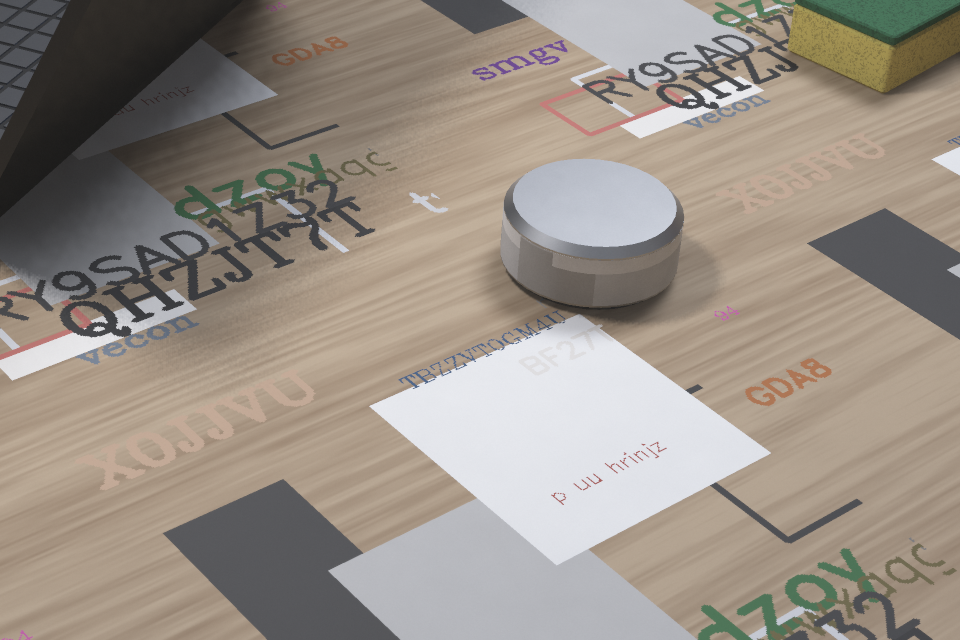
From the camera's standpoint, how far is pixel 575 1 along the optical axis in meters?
1.206

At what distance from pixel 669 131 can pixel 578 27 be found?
12.2 centimetres

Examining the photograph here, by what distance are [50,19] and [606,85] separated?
307 mm

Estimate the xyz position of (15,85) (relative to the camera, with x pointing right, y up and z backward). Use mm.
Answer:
(-241, 122, -1062)

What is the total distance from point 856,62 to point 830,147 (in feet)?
0.254

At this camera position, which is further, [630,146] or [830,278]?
[630,146]

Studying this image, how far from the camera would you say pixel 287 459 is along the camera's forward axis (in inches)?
33.44

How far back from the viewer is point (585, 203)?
959 millimetres

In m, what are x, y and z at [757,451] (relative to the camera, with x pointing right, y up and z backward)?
(0.118, -0.056, -0.871)

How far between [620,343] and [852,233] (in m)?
0.158

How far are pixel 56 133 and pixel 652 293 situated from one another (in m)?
0.293

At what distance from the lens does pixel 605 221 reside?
3.107 feet

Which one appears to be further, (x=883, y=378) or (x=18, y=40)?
(x=18, y=40)

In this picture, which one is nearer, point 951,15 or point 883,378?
point 883,378

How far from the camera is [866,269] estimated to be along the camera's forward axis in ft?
3.250

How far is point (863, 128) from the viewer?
1.102 metres

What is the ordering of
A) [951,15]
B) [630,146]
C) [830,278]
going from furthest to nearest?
[951,15] → [630,146] → [830,278]

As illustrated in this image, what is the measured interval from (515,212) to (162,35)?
223mm

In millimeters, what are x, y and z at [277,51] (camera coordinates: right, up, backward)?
(-112, 149, -1135)

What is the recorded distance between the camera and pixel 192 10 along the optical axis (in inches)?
42.19

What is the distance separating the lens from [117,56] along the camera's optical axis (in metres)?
0.981

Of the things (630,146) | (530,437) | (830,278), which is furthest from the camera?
(630,146)

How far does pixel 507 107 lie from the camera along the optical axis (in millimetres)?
1099
